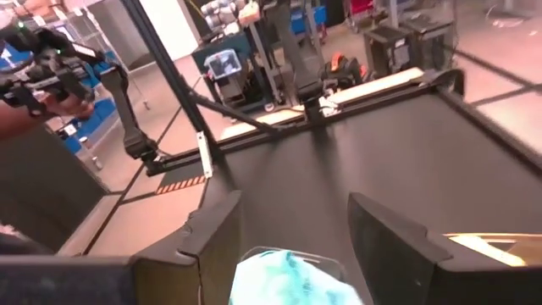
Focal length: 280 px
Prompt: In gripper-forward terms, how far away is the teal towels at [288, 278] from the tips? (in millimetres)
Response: 135 mm

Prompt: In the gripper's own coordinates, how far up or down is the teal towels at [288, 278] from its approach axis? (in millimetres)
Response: 175 mm down

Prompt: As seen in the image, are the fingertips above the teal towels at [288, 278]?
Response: yes

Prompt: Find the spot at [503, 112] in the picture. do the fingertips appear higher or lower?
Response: lower

